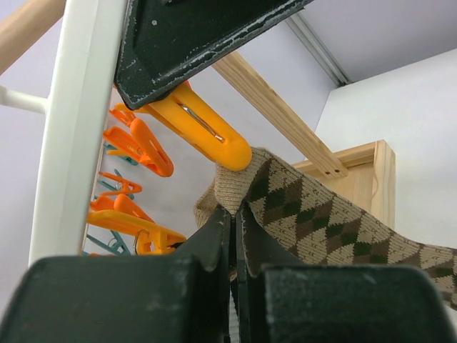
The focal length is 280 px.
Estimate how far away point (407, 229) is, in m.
0.453
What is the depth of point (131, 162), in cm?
48.1
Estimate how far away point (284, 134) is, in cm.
54.9
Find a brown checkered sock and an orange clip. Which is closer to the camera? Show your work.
Brown checkered sock: at (313, 221), depth ≈ 18.1 cm
Orange clip: at (183, 112), depth ≈ 10.8 cm
Compare the depths: 10.8 < 18.1
Answer: orange clip
